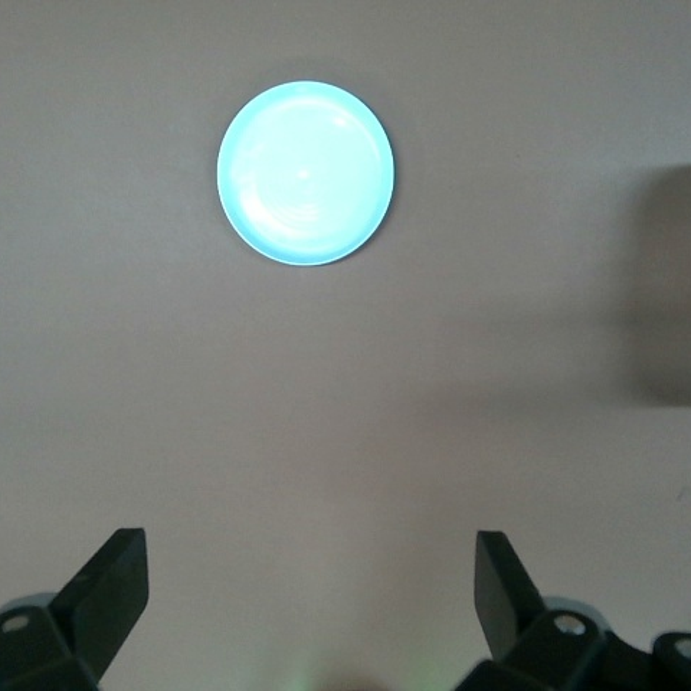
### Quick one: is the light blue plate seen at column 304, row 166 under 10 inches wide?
yes

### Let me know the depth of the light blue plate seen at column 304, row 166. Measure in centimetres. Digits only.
59

